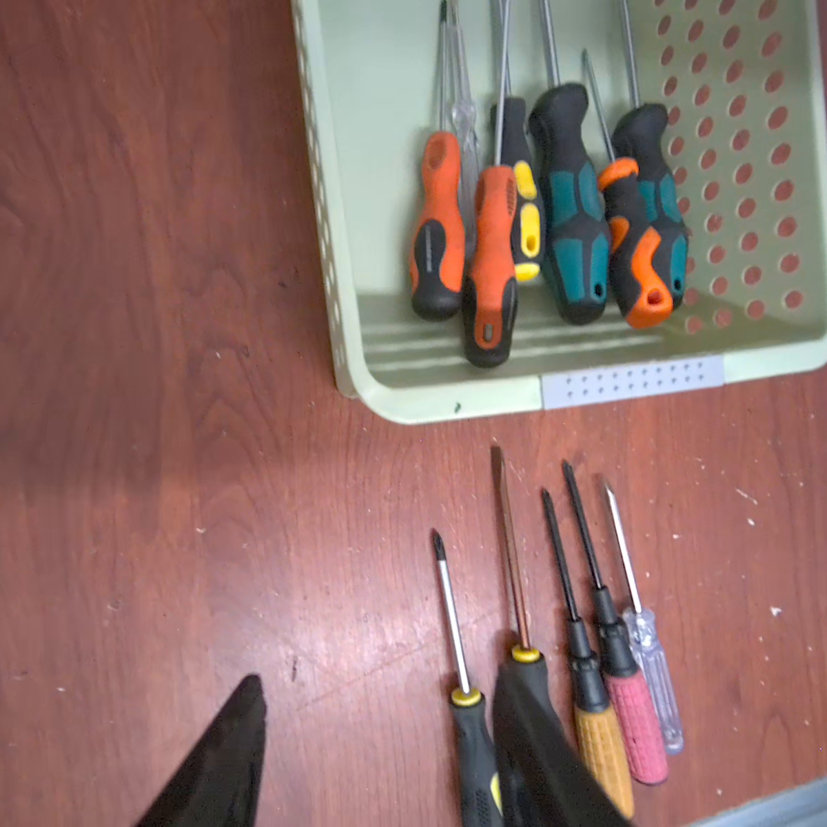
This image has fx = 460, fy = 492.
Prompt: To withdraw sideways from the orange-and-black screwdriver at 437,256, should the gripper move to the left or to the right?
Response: Left

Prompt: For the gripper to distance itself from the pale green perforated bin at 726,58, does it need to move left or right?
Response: Left

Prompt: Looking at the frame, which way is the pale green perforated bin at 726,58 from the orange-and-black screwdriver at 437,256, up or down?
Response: Up

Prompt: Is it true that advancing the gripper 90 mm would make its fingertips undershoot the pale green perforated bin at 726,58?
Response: Yes

